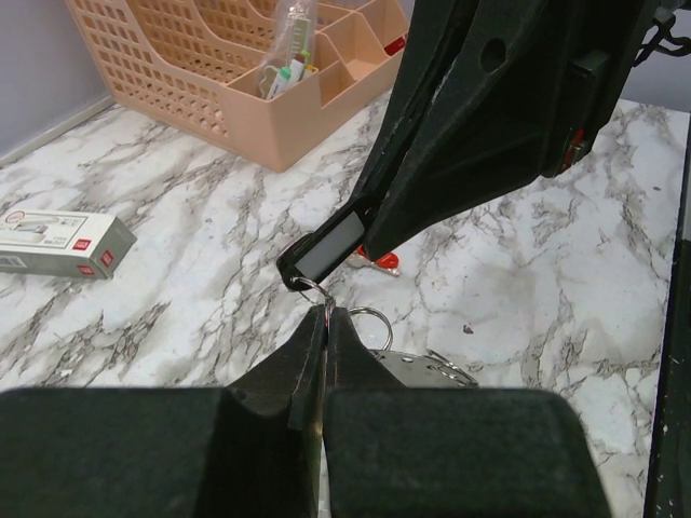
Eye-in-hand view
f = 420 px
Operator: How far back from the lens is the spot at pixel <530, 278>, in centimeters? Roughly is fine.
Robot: The camera is 38 centimeters from the spot at pixel <530, 278>.
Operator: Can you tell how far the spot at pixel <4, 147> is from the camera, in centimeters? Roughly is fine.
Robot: Its depth is about 53 centimeters.
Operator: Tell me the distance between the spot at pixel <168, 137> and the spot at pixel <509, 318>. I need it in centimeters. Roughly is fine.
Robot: ~46 centimeters
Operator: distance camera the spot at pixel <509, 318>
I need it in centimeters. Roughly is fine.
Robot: It's roughly 35 centimeters from the lens.
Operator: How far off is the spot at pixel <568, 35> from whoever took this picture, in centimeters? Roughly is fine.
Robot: 12 centimeters, roughly.
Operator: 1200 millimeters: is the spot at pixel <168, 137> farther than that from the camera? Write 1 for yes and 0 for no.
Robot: 0
